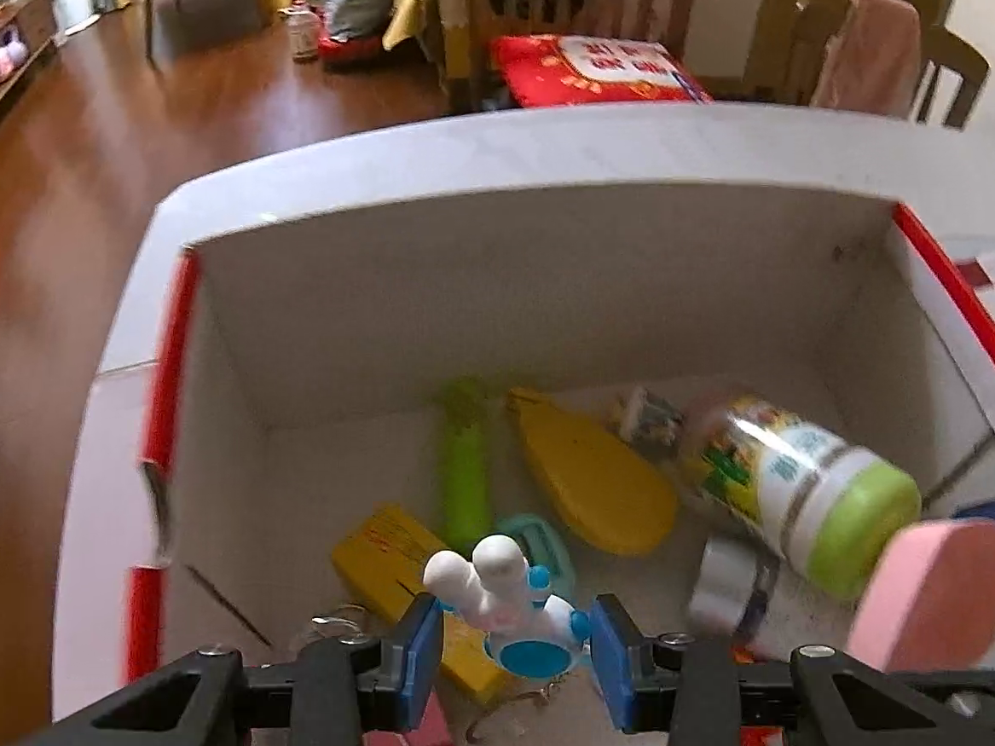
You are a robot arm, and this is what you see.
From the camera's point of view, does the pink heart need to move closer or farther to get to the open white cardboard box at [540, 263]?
farther
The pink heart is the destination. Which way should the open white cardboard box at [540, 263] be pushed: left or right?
right
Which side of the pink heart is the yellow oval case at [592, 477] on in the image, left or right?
left
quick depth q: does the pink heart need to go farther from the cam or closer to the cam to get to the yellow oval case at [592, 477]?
farther
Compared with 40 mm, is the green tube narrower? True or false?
True.
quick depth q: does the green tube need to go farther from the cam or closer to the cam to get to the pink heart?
closer
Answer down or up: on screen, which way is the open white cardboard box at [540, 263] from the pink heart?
up
